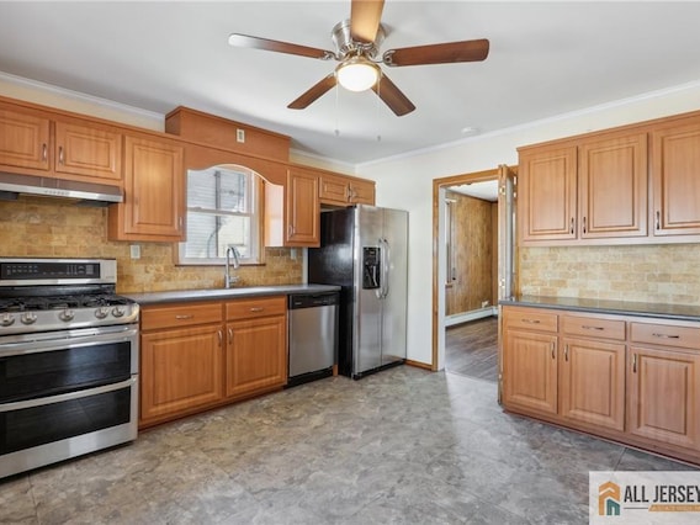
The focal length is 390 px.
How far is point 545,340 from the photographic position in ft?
9.60

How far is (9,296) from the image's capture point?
263 cm

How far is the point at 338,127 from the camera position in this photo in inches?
148

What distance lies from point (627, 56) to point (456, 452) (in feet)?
8.97

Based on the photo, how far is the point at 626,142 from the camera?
280cm

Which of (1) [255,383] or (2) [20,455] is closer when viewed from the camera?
(2) [20,455]

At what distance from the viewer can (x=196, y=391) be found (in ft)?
9.98

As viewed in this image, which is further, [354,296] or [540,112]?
[354,296]

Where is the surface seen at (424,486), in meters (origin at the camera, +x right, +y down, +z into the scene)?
(0.41, 1.24, 2.15)

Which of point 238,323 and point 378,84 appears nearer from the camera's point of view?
point 378,84

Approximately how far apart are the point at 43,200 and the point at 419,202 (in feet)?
11.5

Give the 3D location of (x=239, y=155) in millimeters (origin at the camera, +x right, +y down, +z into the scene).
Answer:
(-1019, -986, 3600)

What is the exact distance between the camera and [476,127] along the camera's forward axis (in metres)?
3.74

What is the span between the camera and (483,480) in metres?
2.20

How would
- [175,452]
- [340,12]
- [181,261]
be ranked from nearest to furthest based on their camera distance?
[340,12], [175,452], [181,261]

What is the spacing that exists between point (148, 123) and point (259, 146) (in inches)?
38.2

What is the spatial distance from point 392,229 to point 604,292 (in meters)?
2.11

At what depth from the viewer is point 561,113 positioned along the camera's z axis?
3.41 metres

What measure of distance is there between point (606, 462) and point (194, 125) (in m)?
3.92

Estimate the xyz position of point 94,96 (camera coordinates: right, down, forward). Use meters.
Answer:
(-2.03, -1.32, 3.10)

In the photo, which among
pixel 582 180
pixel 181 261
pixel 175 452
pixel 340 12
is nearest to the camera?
pixel 340 12

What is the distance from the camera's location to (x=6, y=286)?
2.62 meters

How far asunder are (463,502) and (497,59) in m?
2.61
